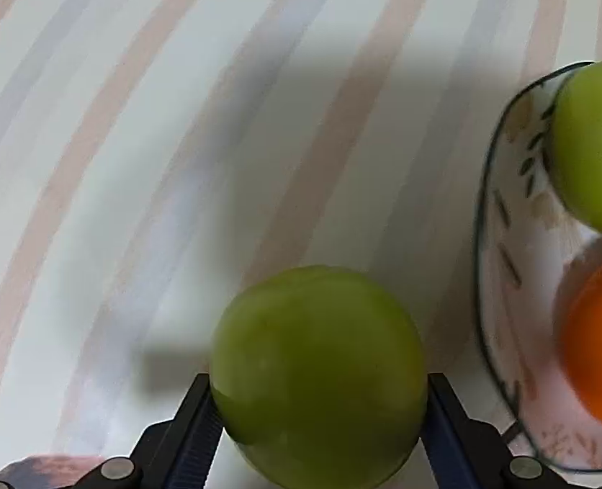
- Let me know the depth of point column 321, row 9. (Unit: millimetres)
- 152mm
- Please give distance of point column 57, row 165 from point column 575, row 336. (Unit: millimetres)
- 181mm
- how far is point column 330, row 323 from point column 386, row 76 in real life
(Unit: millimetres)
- 103mm
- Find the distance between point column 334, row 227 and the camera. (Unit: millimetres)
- 143mm
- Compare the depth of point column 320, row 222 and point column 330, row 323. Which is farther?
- Point column 320, row 222
